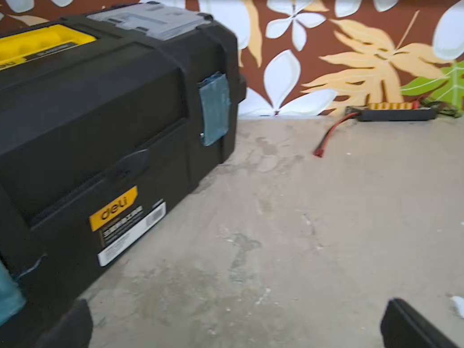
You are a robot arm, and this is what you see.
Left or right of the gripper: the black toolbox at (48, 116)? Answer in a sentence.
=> That's left.
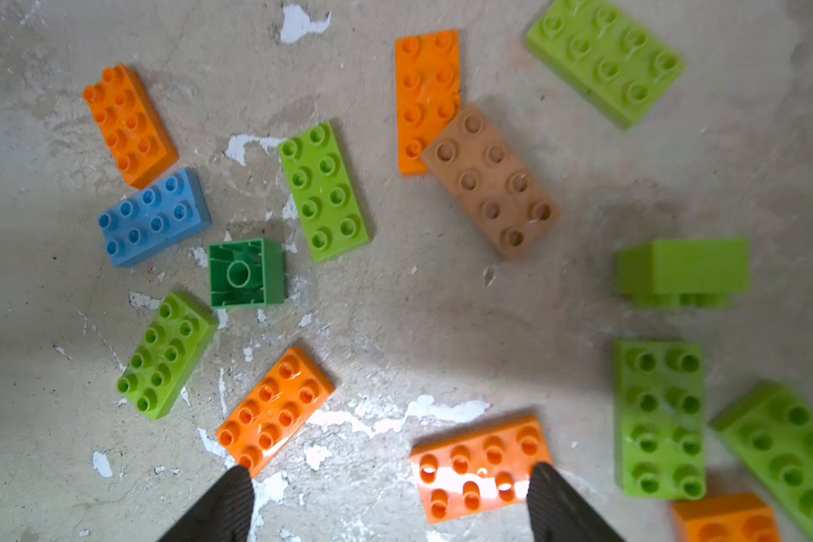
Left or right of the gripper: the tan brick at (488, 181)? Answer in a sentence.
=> That's right.
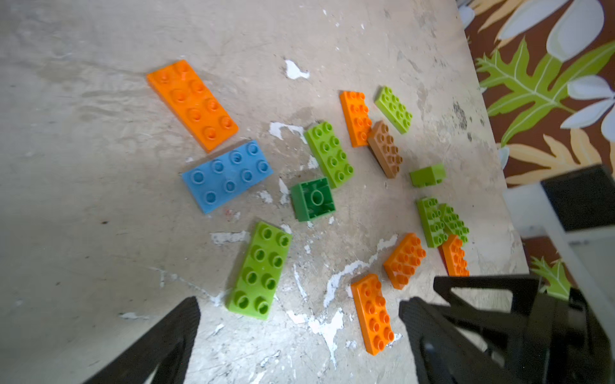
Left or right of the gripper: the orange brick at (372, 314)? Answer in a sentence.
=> That's right.
